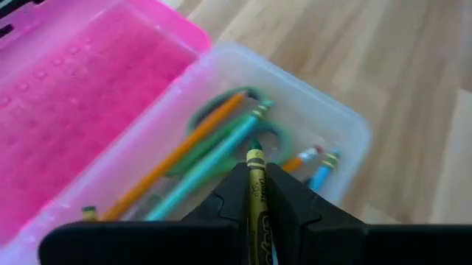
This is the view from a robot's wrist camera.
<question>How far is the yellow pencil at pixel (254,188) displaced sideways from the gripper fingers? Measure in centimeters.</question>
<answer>0.3 cm to the left</answer>
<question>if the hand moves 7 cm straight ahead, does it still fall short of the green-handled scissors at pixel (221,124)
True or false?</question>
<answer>True</answer>
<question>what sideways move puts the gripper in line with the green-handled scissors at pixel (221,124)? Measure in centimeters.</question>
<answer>2.4 cm to the left</answer>
